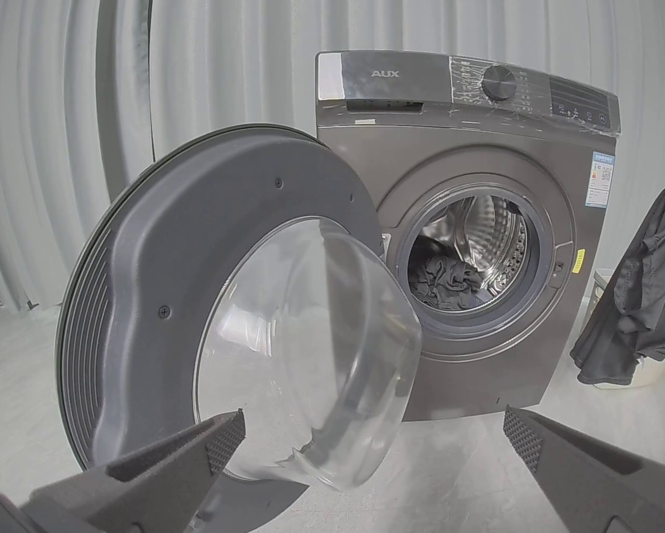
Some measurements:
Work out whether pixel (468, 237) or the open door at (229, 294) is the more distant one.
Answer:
pixel (468, 237)
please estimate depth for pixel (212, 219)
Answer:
~174 mm
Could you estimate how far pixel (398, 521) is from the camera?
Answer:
~442 mm
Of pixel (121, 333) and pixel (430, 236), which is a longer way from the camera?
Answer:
pixel (430, 236)
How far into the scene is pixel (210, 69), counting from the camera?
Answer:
~846 mm
